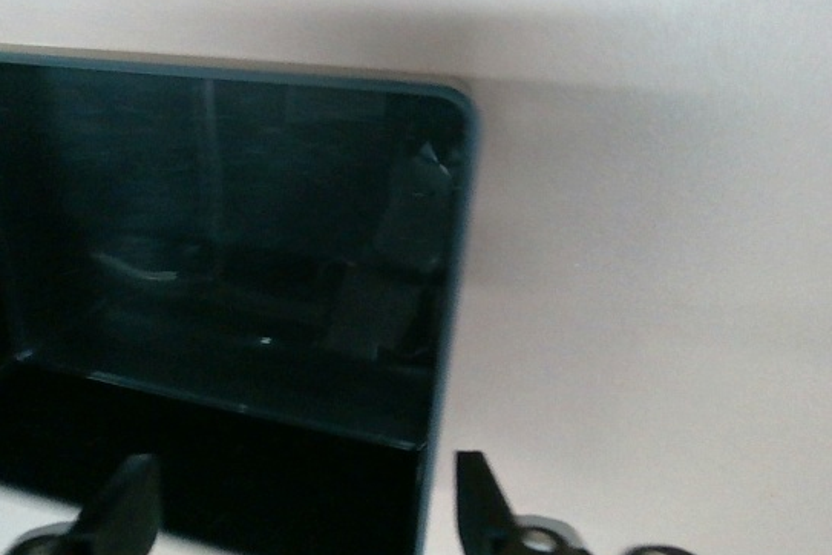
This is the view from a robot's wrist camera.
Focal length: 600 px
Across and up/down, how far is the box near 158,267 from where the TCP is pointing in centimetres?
left: 10.5 / up: 2.7
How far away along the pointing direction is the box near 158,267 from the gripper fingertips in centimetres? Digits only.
21.4
